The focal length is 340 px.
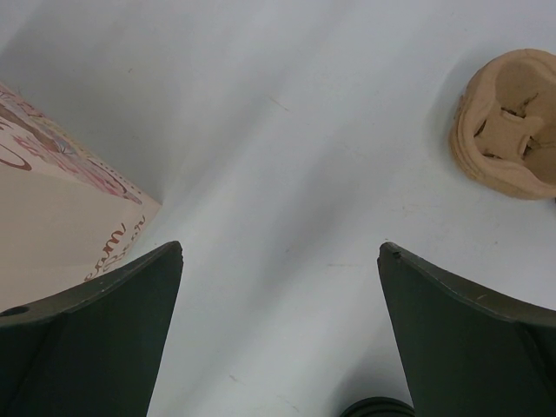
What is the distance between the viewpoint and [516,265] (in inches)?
12.12

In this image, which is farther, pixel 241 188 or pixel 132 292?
pixel 241 188

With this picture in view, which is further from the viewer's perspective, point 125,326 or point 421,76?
point 421,76

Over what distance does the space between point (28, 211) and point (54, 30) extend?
0.865 feet

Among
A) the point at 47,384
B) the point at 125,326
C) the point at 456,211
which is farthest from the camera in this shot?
the point at 456,211

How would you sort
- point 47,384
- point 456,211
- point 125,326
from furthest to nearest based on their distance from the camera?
point 456,211 → point 125,326 → point 47,384

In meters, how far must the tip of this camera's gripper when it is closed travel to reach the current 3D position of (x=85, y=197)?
0.118

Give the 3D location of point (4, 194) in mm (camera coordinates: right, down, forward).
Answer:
(-111, -7, 135)

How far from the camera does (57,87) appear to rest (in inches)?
12.55

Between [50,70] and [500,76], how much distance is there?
0.396 m

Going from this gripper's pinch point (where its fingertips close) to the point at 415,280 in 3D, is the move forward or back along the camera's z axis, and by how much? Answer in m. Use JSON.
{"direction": "back", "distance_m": 0.041}

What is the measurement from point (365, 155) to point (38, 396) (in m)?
0.291

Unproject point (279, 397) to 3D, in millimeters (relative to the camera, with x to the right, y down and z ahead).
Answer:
(-2, 168, 303)

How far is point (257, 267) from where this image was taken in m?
0.309

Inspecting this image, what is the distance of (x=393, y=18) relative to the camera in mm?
321

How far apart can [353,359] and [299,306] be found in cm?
6.8

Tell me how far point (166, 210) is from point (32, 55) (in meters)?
0.198

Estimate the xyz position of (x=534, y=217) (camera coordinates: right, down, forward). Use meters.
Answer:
(0.233, 0.006, 0.310)

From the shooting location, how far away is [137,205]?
257 millimetres

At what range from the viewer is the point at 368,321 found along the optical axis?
30.6 cm

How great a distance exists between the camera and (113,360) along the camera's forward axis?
3.55 inches

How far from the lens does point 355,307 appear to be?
307 mm

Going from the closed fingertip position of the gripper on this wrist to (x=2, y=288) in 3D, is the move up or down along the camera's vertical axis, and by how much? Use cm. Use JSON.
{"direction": "down", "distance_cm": 2.1}

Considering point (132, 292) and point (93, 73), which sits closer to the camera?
point (132, 292)

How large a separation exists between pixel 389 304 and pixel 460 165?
18.0cm

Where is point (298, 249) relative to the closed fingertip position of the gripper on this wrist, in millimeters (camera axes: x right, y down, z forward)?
(16, 18, 160)

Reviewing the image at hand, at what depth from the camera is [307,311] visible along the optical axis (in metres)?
0.307
